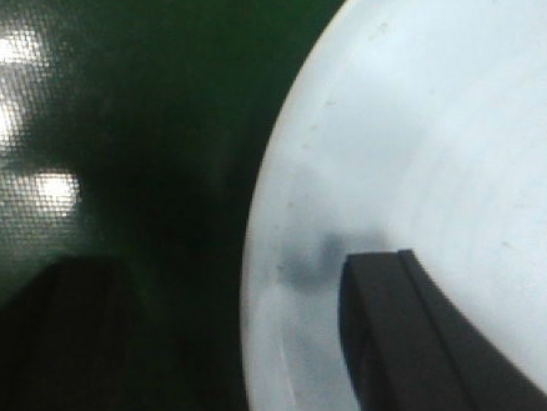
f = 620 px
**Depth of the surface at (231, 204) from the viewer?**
142 mm

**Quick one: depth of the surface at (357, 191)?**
142 mm

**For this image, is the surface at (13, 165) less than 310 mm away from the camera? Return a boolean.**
True

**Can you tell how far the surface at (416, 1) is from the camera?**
139 mm

